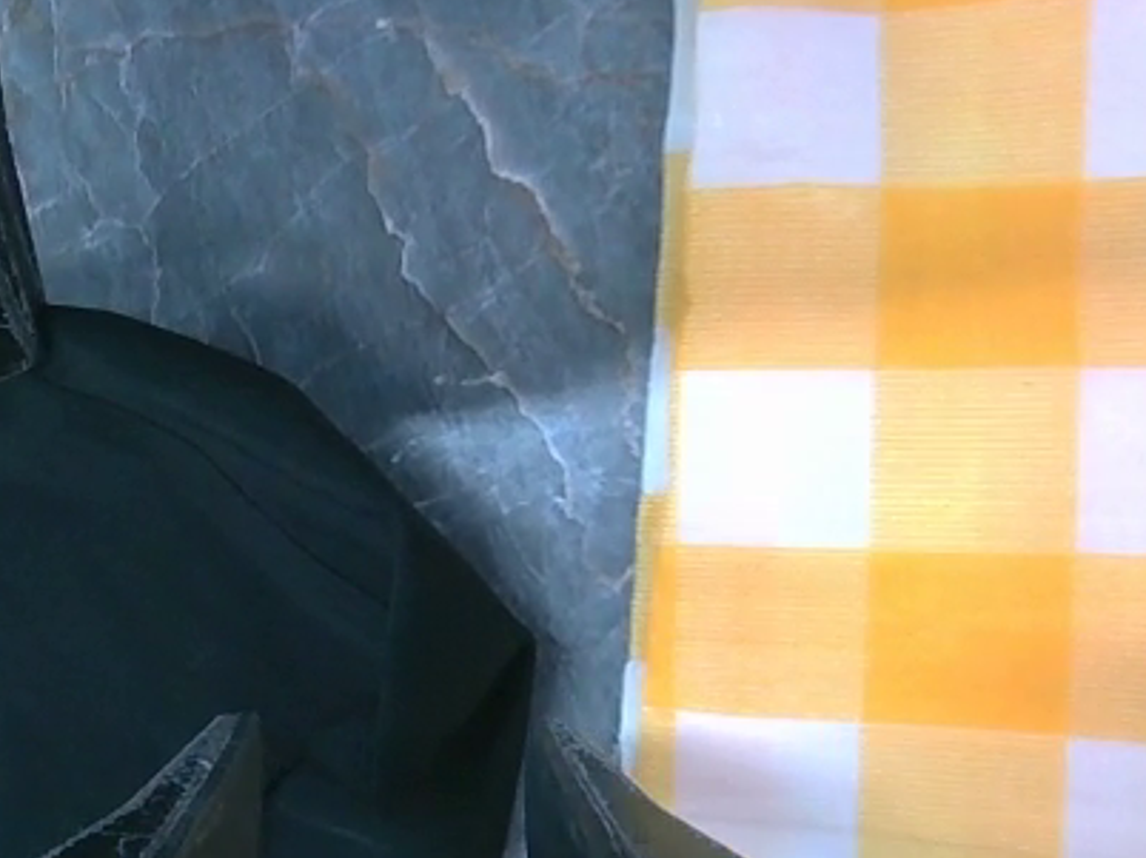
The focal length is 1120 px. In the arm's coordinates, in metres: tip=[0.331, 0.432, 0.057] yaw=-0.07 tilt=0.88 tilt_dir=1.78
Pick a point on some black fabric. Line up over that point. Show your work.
Black fabric: at (92, 557)
Spot straight below the gripper: (451, 717)
Gap right in the image ≈ -0.072 m
Gap up in the image ≈ 0.025 m
Image right, in the arm's axes = (cos(yaw), sin(yaw)) = (cos(-0.07), sin(-0.07)) = (0.998, -0.070)
Image up, in the arm's axes = (-sin(yaw), cos(yaw)) = (0.070, 0.998)
Move = gap right × image right + gap up × image up = -0.072 × (0.998, -0.070) + 0.025 × (0.070, 0.998) = (-0.070, 0.030) m
Goal = tip + move = (0.331, 0.432) + (-0.070, 0.030) = (0.261, 0.462) m
Length of the move = √((-0.070)² + 0.030²) = 0.076 m
Lined up already (within 0.02 m)? 0.076 ≥ 0.02, so no
